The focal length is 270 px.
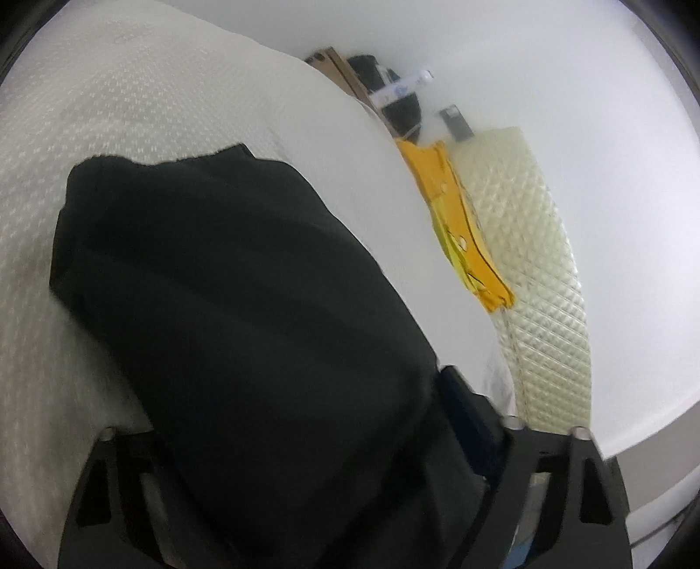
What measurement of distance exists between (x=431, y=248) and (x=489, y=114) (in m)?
0.907

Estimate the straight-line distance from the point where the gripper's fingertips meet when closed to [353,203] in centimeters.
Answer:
14.9

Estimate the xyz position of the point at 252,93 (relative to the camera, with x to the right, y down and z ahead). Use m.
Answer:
(-0.071, -0.152, 0.155)

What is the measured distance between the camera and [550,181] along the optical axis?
0.767 m

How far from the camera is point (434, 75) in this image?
33.75 inches

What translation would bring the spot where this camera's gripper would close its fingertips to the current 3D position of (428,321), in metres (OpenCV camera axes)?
(0.092, -0.005, 0.159)

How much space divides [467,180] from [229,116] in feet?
3.028

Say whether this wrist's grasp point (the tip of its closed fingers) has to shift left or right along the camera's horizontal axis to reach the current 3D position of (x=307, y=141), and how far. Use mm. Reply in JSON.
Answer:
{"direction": "left", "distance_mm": 32}

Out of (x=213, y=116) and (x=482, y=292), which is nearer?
(x=213, y=116)

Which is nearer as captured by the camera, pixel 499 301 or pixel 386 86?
pixel 386 86

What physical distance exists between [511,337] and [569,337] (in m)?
0.275

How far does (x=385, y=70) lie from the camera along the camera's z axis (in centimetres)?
70.6

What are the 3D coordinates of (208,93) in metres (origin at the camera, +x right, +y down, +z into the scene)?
(-0.086, -0.126, 0.117)

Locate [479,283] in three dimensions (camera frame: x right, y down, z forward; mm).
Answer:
(383, -31, 709)

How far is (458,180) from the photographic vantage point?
0.831m

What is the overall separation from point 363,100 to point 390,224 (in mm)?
585

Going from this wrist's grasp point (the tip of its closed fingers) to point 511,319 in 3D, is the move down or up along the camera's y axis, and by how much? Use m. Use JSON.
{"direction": "down", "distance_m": 0.060}

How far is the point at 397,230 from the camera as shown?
30.1 centimetres

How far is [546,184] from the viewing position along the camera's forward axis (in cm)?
73.1

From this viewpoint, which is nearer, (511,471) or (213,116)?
(511,471)

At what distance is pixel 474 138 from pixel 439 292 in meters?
0.832

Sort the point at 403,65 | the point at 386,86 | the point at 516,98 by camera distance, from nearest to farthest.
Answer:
the point at 386,86 → the point at 516,98 → the point at 403,65

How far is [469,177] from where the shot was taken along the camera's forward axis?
836 mm

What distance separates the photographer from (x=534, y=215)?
773mm

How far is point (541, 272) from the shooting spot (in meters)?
0.802

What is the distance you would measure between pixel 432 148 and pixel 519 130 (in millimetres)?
394

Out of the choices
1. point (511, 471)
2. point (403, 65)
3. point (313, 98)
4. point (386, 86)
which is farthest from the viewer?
point (403, 65)
